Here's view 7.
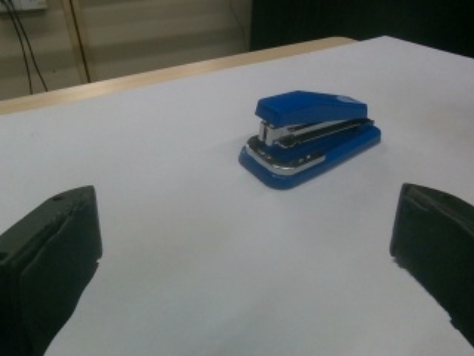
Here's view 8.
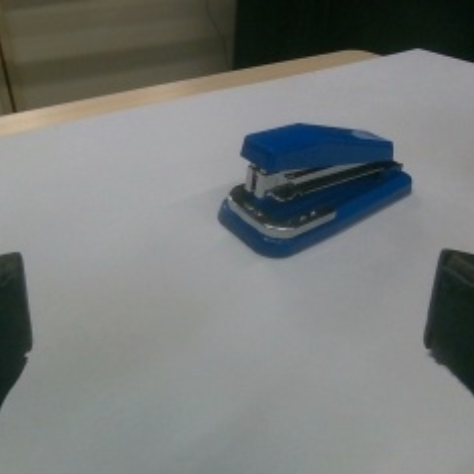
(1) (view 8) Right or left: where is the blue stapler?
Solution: Right
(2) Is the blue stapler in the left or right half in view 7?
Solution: Right
